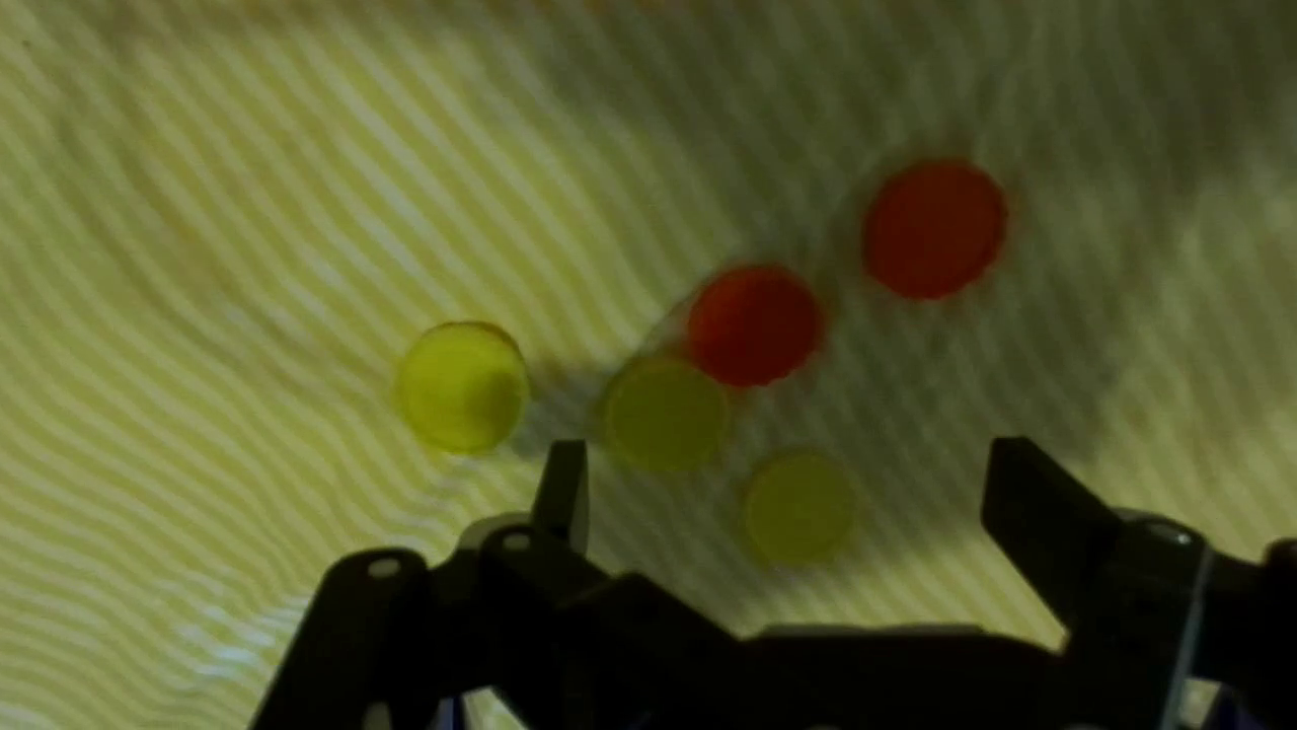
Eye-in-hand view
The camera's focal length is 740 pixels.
Side to side, the width of the yellow chip located at [461, 378] is about 3.2 centimetres.
